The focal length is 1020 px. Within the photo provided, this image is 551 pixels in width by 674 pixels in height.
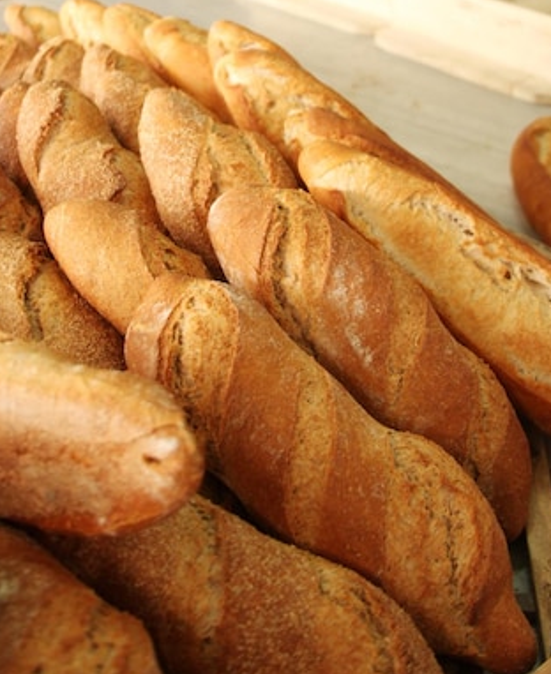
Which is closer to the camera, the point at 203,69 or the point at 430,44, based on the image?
the point at 203,69

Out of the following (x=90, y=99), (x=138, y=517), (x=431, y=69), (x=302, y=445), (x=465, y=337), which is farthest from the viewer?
(x=431, y=69)

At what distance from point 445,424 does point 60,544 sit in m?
0.36

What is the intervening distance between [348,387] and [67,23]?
934mm

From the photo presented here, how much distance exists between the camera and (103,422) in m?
0.60

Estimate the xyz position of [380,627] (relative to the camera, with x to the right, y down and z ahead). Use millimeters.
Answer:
(71, 196, 702)

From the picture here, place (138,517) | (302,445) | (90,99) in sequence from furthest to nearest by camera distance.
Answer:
(90,99)
(302,445)
(138,517)

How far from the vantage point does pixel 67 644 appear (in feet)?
1.87

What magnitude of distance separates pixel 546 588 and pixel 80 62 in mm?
885

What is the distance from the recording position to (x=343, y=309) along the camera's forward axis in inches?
34.1

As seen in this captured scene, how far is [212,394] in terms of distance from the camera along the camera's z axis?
29.5 inches

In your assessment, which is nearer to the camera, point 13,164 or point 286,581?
point 286,581

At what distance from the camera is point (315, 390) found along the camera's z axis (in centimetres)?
78

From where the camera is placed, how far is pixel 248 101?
46.6 inches

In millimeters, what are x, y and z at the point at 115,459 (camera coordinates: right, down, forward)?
(-93, 71, 596)

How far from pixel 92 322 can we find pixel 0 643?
364 mm

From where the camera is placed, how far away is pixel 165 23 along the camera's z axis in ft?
4.57

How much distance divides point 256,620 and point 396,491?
0.55ft

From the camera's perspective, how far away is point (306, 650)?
673mm

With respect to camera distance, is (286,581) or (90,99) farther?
(90,99)

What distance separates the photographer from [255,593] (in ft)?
2.21

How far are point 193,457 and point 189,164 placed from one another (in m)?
0.47

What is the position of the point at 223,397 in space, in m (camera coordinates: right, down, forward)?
(-0.04, 0.04, 0.74)
